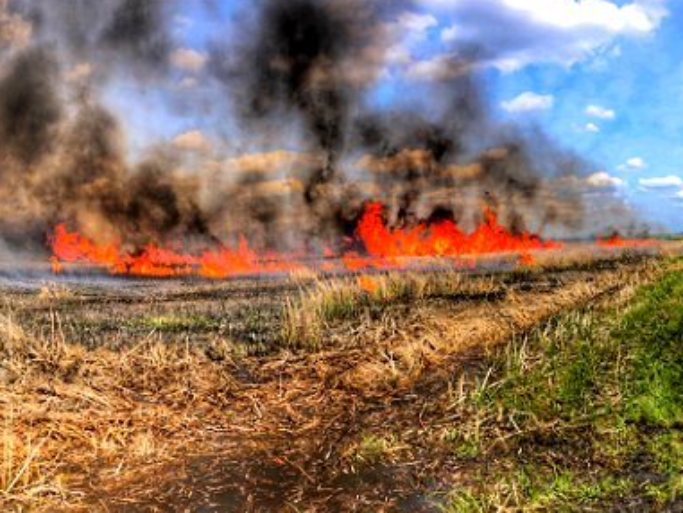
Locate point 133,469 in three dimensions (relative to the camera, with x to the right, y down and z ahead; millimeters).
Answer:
(-2081, 2114, 7644)

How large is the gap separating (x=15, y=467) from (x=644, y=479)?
5.83 m

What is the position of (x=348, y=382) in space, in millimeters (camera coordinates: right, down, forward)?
(71, 1723, 10671)

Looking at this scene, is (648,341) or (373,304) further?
(373,304)

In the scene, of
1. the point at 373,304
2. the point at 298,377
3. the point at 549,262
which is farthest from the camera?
the point at 549,262

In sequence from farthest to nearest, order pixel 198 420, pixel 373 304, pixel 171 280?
pixel 171 280, pixel 373 304, pixel 198 420

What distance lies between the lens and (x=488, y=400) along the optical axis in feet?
30.1

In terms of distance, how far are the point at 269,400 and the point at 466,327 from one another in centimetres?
512

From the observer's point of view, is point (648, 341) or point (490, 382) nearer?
point (490, 382)

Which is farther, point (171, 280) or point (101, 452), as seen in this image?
point (171, 280)

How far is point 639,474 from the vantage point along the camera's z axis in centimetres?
726

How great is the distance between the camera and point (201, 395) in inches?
401

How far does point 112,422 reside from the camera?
29.2 ft

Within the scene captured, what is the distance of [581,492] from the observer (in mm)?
6836

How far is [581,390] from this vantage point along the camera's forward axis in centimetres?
961

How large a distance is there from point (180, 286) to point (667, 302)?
1926cm

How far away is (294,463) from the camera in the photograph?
780 centimetres

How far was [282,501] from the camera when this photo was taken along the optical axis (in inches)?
270

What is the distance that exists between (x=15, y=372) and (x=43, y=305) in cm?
1213

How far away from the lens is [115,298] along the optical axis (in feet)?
83.4

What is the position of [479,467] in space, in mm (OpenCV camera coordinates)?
(1278, 1985, 7465)

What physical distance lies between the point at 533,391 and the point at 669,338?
4718mm

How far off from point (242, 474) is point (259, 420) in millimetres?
1734
